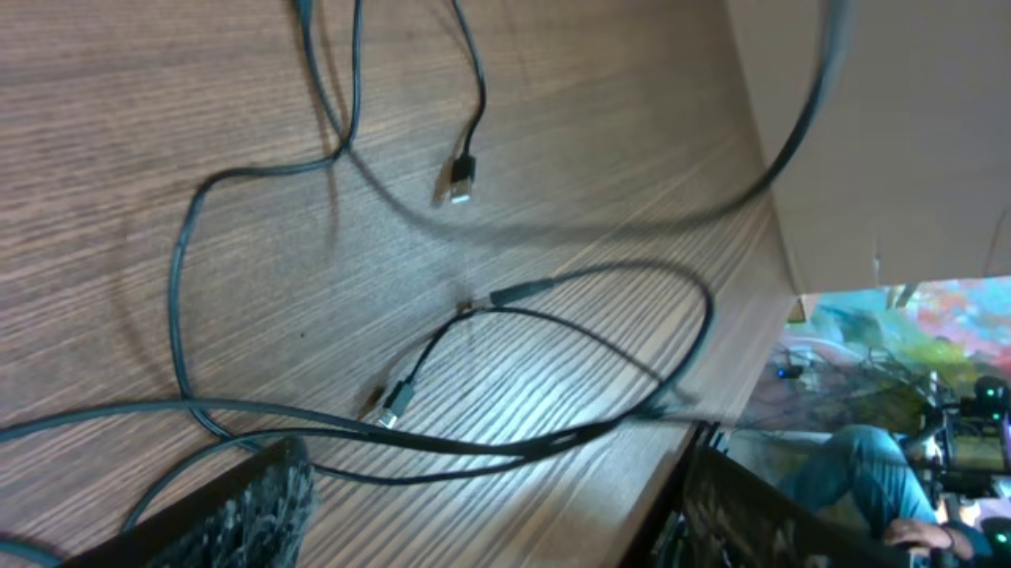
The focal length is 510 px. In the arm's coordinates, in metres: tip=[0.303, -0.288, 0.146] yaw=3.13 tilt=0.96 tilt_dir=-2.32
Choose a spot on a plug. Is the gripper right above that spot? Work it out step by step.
Plug: pixel (465, 164)
Spot straight below the gripper: (232, 418)
Error right in the picture ≈ 0.112 m
Error up in the picture ≈ 0.145 m
Picture right, in the arm's axes = (cos(yaw), sin(yaw)) = (cos(3.13), sin(3.13)) = (-1.000, 0.012)
Picture up, in the arm's axes = (-sin(yaw), cos(yaw)) = (-0.012, -1.000)
Move = error right × picture right + error up × picture up = 0.112 × (-1.000, 0.012) + 0.145 × (-0.012, -1.000) = (-0.114, -0.144) m
Target = tip + move = (0.303, -0.288) + (-0.114, -0.144) = (0.189, -0.432) m
Length of the move = √((-0.114)² + (-0.144)²) = 0.184 m
Lined up (within 0.02 m)? 0.184 ≥ 0.02, so no
